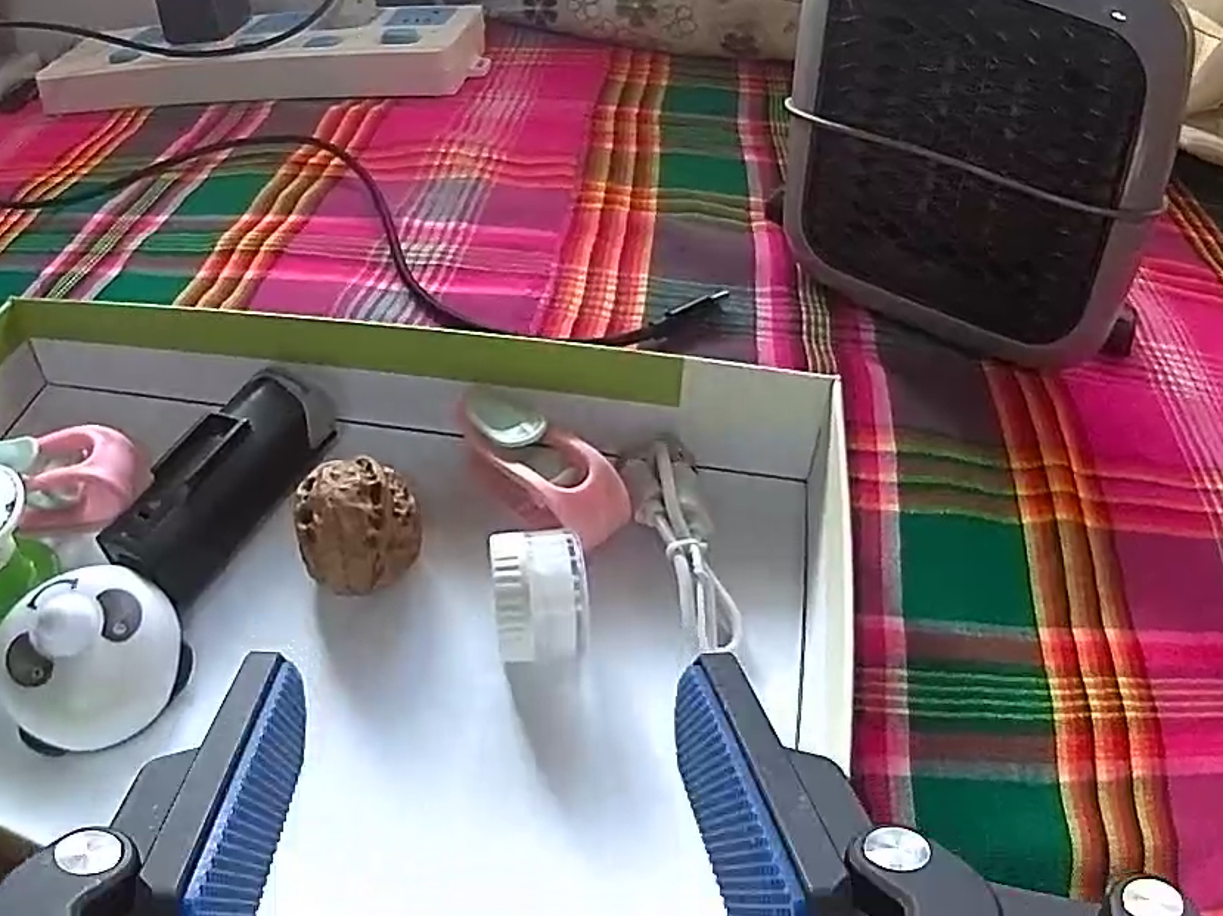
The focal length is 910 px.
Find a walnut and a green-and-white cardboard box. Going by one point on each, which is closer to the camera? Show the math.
Walnut: pixel (353, 512), depth ≈ 19.3 cm
Green-and-white cardboard box: pixel (492, 845), depth ≈ 16.3 cm
Compare the depths: 16.3 < 19.3
Answer: green-and-white cardboard box
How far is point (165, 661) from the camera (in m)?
0.187
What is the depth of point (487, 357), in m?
0.222
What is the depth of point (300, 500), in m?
0.203
